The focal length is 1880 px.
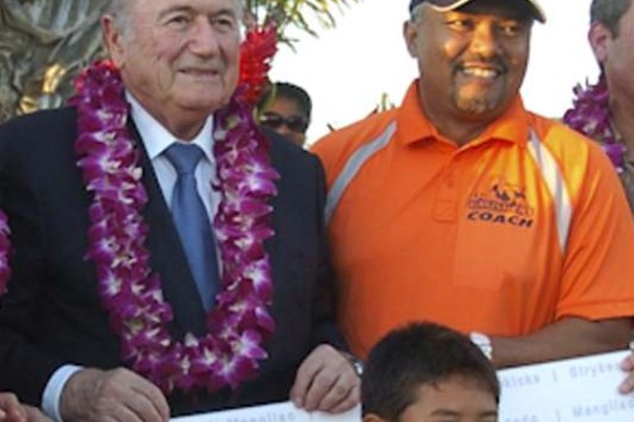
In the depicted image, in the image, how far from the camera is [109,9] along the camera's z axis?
17.6 feet

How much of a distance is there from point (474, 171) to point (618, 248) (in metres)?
0.46

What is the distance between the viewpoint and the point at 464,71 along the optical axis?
214 inches

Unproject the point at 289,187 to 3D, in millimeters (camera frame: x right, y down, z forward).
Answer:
(-77, -66, 5325)

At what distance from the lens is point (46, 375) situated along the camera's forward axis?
496 cm

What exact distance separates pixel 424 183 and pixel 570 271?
48cm

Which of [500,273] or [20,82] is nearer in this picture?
[500,273]

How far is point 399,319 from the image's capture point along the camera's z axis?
5.31 metres

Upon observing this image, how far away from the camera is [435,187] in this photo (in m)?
5.43

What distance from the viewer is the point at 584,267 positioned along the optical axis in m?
5.34

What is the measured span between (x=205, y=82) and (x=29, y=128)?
0.52 meters

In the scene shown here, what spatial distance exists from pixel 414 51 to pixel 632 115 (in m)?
0.77

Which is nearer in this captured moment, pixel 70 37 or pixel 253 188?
pixel 253 188

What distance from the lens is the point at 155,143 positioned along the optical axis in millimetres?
5223

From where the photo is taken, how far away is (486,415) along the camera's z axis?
14.3 ft

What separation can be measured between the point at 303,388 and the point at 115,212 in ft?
2.28

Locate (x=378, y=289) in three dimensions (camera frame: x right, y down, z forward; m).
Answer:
(0.17, 0.22, 5.36)

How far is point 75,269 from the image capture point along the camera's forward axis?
5.03m

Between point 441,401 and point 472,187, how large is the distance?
1.20 metres

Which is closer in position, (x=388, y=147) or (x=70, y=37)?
(x=388, y=147)

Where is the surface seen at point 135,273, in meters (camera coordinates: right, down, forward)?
(-0.48, 0.17, 4.98)
